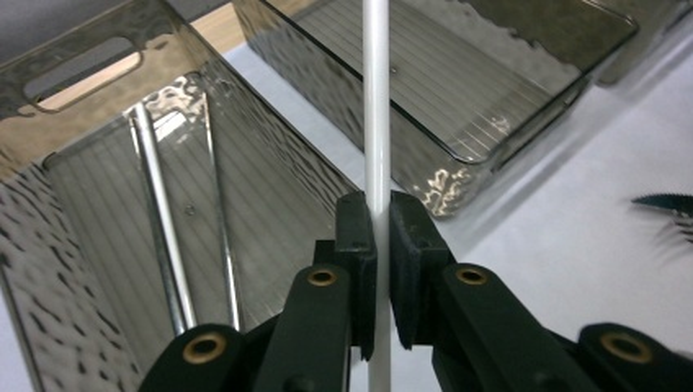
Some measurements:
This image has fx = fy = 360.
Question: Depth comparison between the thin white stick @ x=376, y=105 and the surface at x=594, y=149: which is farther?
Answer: The surface at x=594, y=149 is deeper.

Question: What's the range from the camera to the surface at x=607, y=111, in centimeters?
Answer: Maybe 27.5 cm.

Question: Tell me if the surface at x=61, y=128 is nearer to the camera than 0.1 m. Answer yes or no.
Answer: No

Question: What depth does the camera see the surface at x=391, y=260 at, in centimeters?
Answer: Around 9.1 cm.

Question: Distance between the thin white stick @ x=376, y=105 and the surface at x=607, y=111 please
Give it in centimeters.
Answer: I get 27.5 cm.

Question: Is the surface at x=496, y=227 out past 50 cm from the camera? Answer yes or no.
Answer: No

